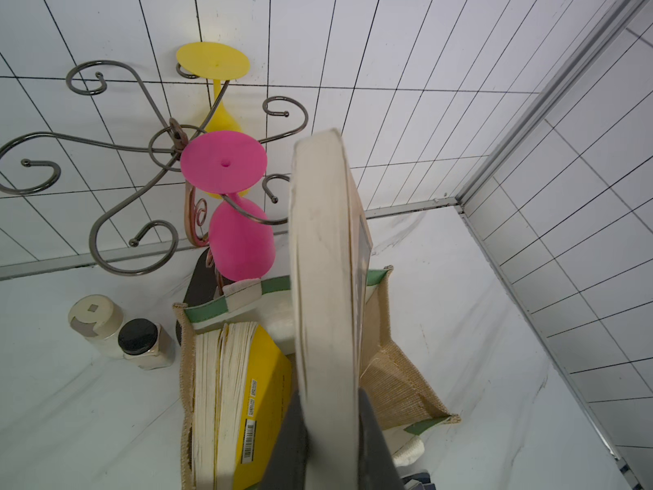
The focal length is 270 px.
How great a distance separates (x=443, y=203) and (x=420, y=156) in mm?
230

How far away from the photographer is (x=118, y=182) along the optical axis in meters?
0.424

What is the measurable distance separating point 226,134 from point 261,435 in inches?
11.00

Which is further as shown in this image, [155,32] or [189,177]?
[155,32]

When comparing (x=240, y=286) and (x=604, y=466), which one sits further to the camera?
(x=604, y=466)

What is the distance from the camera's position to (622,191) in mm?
498

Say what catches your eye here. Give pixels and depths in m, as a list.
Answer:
- bright yellow book (265, 403): 0.290 m

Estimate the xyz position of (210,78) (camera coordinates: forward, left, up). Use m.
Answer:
(0.300, 0.126, 0.170)

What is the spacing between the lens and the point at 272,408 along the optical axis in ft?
0.977

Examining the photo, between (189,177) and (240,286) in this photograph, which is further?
(240,286)

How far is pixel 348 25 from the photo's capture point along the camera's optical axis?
1.167 feet

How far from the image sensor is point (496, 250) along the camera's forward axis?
748mm

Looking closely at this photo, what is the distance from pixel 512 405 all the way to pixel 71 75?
2.716ft

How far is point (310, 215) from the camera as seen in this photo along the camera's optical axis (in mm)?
72

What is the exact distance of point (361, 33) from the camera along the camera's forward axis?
1.213ft

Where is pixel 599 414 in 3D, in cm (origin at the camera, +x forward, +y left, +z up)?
(58.4, -58.4, -34.0)

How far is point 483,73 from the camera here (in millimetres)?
493

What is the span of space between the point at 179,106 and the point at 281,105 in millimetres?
137
